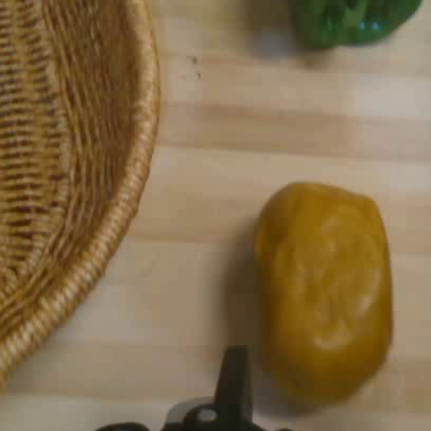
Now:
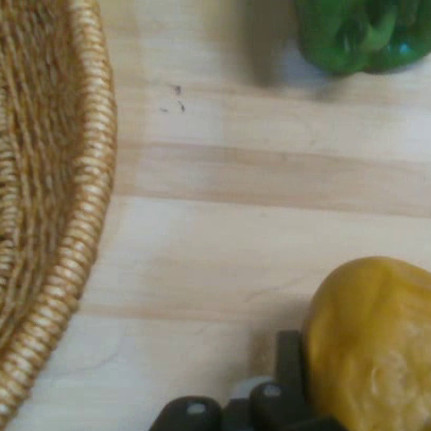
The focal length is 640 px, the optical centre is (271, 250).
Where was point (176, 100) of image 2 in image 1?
[193, 69]
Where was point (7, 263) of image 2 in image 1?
[65, 196]
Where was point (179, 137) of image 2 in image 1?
[197, 98]
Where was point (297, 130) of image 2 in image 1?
[291, 92]
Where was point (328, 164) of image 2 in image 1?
[317, 119]
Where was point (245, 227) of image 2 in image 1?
[251, 170]
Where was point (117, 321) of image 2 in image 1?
[151, 243]
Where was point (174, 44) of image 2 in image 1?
[190, 23]
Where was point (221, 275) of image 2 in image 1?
[233, 207]
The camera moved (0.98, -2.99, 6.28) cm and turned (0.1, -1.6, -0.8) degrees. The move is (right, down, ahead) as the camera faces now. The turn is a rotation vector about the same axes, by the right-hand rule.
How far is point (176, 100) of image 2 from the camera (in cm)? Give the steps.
In image 1: (193, 69)
Lens distortion: small
Corrected for the turn = (193, 69) rotated by (-0.1, 1.6, 0.8) degrees = (214, 70)
Disparity in x = 214 - 176 = 38 px
Pixels from centre = 214 - 271 = -57 px
Depth = (focal length * move right - pixels from centre * move ahead) / disparity = (640 * 0.98 - (-57) * 6.28) / 38 = (627.2 - (-357.96)) / 38 = 985.16 / 38 = 25.9 cm
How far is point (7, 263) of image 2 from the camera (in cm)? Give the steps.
In image 1: (65, 196)
Lens distortion: small
Corrected for the turn = (65, 196) rotated by (-0.1, 1.6, 0.8) degrees = (85, 195)
Disparity in x = 85 - 7 = 78 px
Pixels from centre = 85 - 271 = -186 px
Depth = (focal length * move right - pixels from centre * move ahead) / disparity = (640 * 0.98 - (-186) * 6.28) / 78 = (627.2 - (-1168.08)) / 78 = 1795.28 / 78 = 23.0 cm
